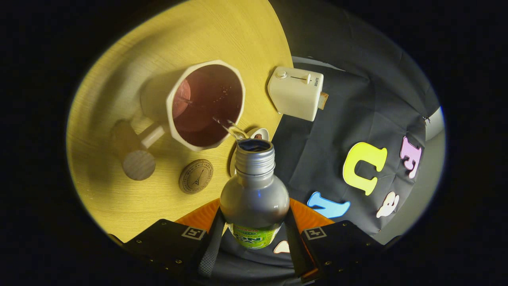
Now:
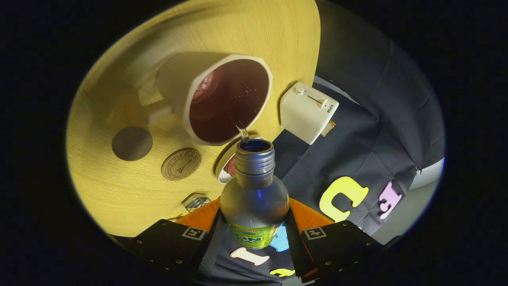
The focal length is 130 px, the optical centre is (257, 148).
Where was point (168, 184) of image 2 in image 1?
[191, 198]
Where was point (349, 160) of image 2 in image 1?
[357, 125]
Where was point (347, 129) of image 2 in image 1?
[343, 96]
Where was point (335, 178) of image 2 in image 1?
[350, 147]
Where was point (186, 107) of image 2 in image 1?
[171, 124]
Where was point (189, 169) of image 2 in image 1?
[205, 178]
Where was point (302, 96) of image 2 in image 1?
[286, 79]
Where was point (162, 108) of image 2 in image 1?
[154, 131]
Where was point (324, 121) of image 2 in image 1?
[315, 95]
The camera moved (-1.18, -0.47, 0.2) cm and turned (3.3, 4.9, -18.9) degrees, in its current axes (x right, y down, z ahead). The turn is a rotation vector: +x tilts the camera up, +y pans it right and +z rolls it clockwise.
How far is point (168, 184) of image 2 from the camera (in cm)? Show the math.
Same point in image 1: (191, 198)
Lens distortion: too large to triangulate
Depth by eye ≈ 24.0 cm
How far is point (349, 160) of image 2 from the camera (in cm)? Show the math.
Same point in image 1: (357, 125)
Lens distortion: too large to triangulate
Depth by eye ≈ 61.6 cm
